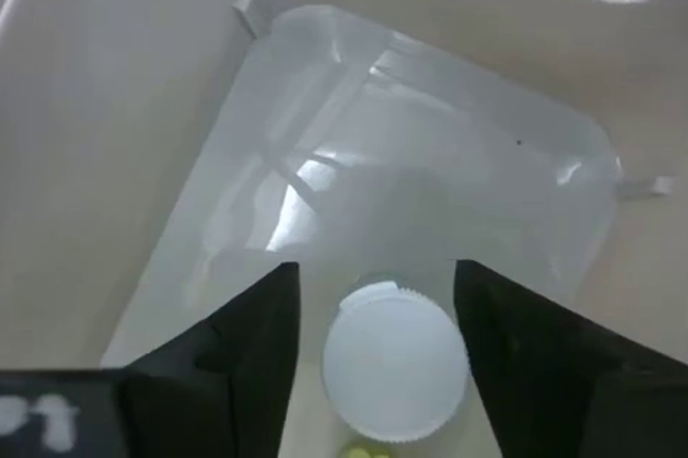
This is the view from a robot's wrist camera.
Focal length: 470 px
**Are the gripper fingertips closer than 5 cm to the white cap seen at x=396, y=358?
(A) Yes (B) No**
A

